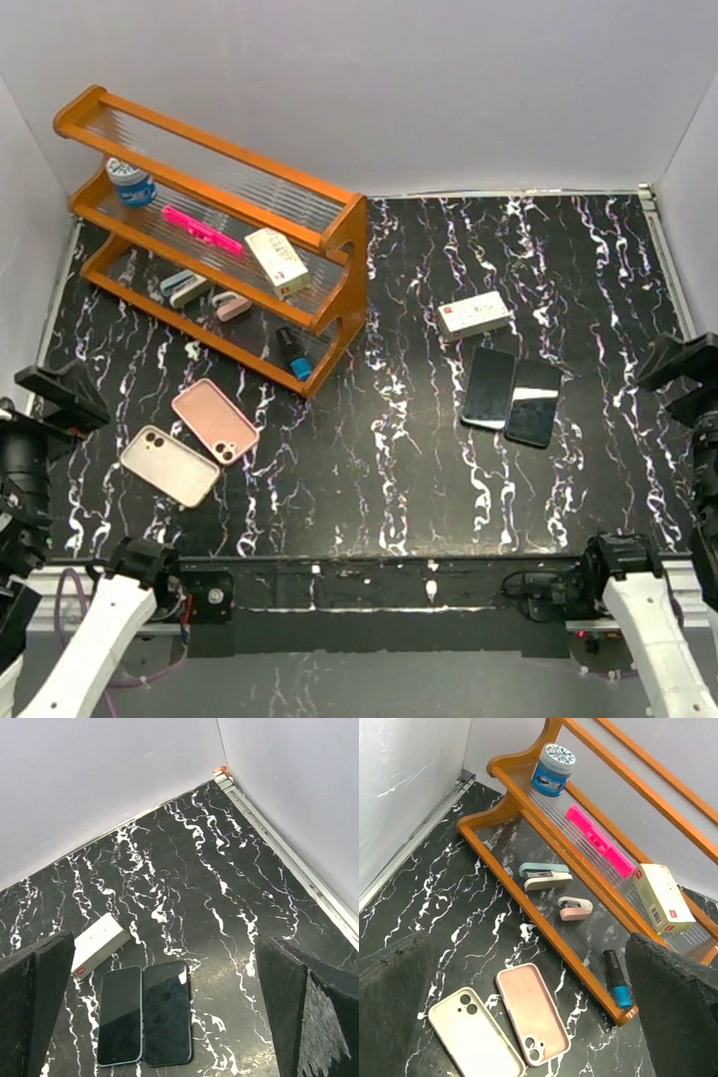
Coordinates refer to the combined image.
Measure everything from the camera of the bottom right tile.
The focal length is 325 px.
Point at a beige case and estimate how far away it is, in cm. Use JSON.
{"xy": [472, 1032], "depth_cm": 46.1}
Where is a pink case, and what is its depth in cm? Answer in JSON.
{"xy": [533, 1012], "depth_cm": 50.5}
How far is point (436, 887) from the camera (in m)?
0.582
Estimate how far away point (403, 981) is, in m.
0.117
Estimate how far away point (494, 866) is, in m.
0.624
